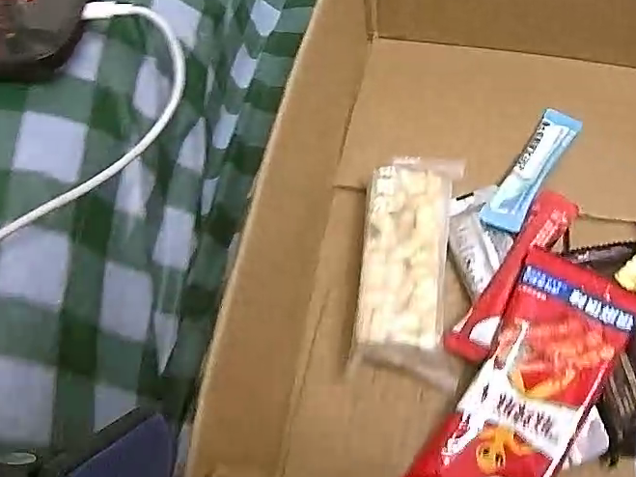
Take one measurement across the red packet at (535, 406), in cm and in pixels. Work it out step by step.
Real size ≈ 5.4 cm
Opposite edges: (478, 373), (578, 431)
Size in pixels = √((578 - 478)² + (431 - 373)²) = 116 px
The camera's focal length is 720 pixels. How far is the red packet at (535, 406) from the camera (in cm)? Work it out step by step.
Distance = focal length × real size / size in pixels = 720 × 5.4 / 116 = 33.5 cm
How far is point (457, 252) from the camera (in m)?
0.384
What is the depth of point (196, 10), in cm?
40.3
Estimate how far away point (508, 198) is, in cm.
39.4
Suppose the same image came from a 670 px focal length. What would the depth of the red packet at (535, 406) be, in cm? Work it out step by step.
Distance = focal length × real size / size in pixels = 670 × 5.4 / 116 = 31.2 cm
